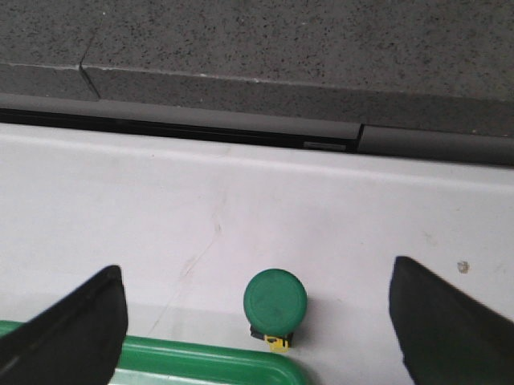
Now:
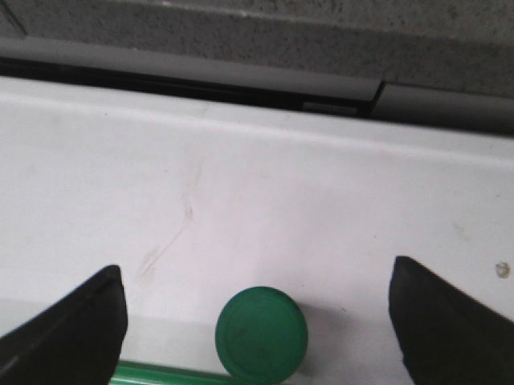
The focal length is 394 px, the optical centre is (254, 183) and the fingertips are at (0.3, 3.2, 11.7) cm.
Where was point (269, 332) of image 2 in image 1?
[280, 298]
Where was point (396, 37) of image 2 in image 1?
[362, 92]
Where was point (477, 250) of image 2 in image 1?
[442, 252]
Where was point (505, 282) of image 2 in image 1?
[465, 276]
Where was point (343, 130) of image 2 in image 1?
[335, 162]
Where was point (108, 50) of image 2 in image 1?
[158, 107]
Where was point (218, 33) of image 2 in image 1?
[238, 94]
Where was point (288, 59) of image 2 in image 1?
[289, 110]
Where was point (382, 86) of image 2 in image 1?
[362, 127]
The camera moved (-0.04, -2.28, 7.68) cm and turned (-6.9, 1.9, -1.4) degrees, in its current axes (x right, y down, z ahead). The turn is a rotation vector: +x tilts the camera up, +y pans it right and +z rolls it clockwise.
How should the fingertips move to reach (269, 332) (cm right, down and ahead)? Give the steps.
Same point in image 1: (280, 298)
Lens distortion: small
Corrected for the turn = (280, 298) rotated by (6.9, -1.9, 1.4) degrees = (264, 248)
Parallax in y = 248 − 332 = -84 px
Pixels from centre = 248 − 183 = 65 px
Depth = (focal length × move down − pixels from centre × move ahead) / parallax = (394 × (-2.28) − 65 × 7.68) / (-84) = (-898.32 − 499.2) / (-84) = -1397.52 / (-84) = 16.6 cm
Right of the camera = (x − centre x) × depth / focal length = (269 − 254) × 16.6 / 394 = 0.6 cm
Down from the camera = (y − centre y) × depth / focal length = (332 − 183) × 16.6 / 394 = 6.3 cm
From the fingertips = (right, down, depth) − fingertips = (0.6, 6.3, 16.6) − (0.3, 3.2, 11.7) = (0.3, 3.1, 4.9) cm
Between the fingers? no
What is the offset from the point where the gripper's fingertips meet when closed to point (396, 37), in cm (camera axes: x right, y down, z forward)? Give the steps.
Same point in image 1: (362, 92)
Lens distortion: small
Corrected for the turn = (362, 92) rotated by (6.9, -1.9, 1.4) degrees = (354, 44)
Parallax in x = 354 − 396 = -42 px
Pixels from centre = 354 − 254 = 100 px
Depth = (focal length × move right − pixels from centre × move ahead) / parallax = (394 × (-0.04) − 100 × 7.68) / (-42) = (-15.76 − 768) / (-42) = -783.76 / (-42) = 18.7 cm
Right of the camera = (x − centre x) × depth / focal length = (396 − 254) × 18.7 / 394 = 6.7 cm
Down from the camera = (y − centre y) × depth / focal length = (37 − 183) × 18.7 / 394 = -6.9 cm
From the fingertips = (right, down, depth) − fingertips = (6.7, -6.9, 18.7) − (0.3, 3.2, 11.7) = (6.4, -10.1, 7.0) cm
Between the fingers? no
